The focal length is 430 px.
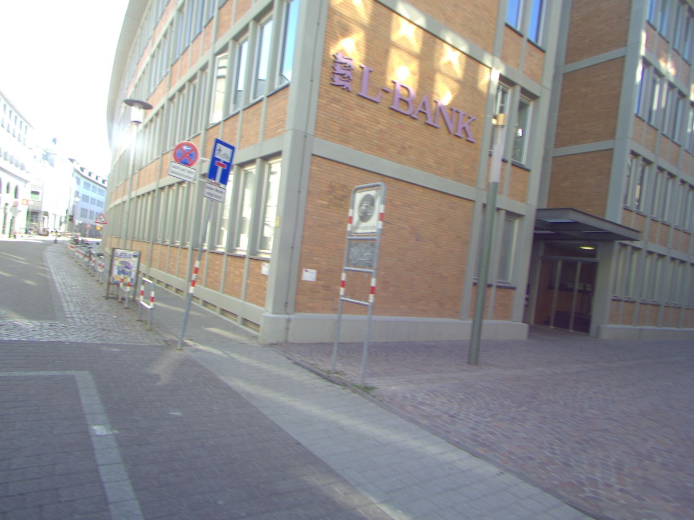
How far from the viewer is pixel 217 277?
33.3 ft

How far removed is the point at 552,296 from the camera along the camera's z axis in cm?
1826

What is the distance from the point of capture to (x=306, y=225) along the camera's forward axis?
8.05 meters

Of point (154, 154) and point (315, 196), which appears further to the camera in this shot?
point (154, 154)

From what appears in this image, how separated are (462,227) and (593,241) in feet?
26.8

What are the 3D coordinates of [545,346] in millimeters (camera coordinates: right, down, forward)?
(5297, 2236, 11690)

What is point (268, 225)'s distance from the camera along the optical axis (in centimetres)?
858

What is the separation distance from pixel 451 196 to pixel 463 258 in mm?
1555

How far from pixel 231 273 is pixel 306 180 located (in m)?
3.00

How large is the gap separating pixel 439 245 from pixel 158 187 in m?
11.0

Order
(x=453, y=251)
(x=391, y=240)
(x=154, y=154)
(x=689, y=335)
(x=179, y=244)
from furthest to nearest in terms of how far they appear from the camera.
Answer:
(x=689, y=335) > (x=154, y=154) > (x=179, y=244) > (x=453, y=251) > (x=391, y=240)

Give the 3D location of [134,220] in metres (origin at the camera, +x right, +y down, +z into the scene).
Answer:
(-10.09, -1.79, 19.88)

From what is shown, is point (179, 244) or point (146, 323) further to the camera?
point (179, 244)

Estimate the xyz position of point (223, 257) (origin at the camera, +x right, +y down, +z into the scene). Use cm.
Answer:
(-294, -6, 1000)

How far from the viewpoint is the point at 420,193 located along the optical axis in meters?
9.75

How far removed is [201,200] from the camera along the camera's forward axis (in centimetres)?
1179

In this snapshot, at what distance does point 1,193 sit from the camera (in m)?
51.8

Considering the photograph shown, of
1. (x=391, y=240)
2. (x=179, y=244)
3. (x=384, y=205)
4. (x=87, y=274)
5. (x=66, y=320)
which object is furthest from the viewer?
(x=87, y=274)

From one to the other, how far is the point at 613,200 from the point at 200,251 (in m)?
14.2

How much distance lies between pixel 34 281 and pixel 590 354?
15071mm

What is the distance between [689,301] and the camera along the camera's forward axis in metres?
20.7

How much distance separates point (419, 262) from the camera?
32.6 feet

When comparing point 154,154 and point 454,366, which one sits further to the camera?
point 154,154
